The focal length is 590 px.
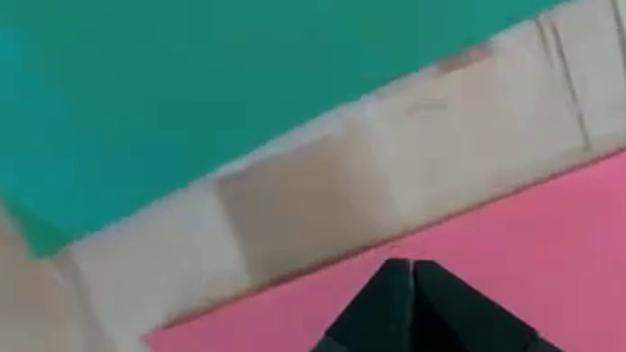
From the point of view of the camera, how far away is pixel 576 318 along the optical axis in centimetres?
17.5

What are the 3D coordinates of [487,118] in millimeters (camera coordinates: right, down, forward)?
(50, -17, 166)

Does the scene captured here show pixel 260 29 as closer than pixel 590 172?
Yes

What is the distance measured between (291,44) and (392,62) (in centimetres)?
2.8

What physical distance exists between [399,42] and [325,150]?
0.036 meters

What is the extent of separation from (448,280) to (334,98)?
0.075m

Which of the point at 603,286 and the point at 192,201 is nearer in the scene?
the point at 192,201

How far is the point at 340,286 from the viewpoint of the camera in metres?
0.160

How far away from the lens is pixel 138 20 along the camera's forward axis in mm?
146

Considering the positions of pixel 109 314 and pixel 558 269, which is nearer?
pixel 109 314

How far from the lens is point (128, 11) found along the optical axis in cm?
14.6

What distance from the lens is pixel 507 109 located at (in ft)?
0.547

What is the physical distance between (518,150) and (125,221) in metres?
0.110

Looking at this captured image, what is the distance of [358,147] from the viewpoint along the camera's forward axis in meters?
0.159

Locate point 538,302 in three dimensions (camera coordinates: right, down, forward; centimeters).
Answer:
(6.9, 3.8, 17.2)

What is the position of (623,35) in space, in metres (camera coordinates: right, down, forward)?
(0.094, -0.043, 0.173)

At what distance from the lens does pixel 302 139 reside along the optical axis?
15.6cm

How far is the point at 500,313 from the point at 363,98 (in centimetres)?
8.8

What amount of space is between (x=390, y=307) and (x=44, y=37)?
0.353ft

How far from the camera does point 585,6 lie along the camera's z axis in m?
0.170

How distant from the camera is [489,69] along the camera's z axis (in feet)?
0.541
